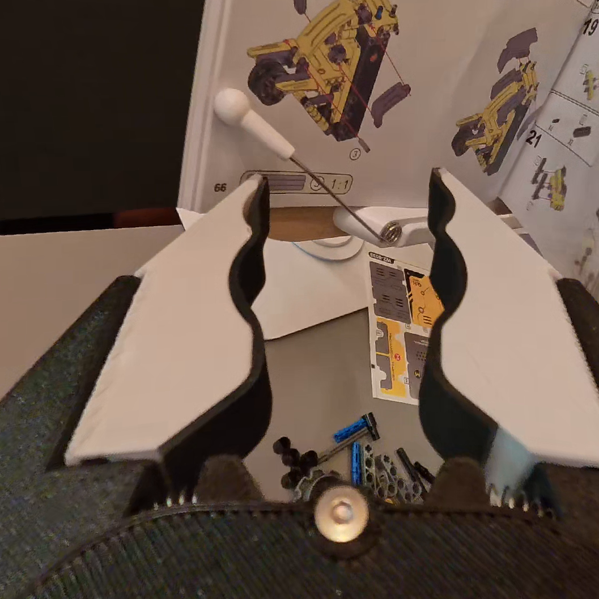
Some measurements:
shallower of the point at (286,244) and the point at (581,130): The point at (581,130).
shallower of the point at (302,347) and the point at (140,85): The point at (140,85).
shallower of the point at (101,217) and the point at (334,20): The point at (334,20).
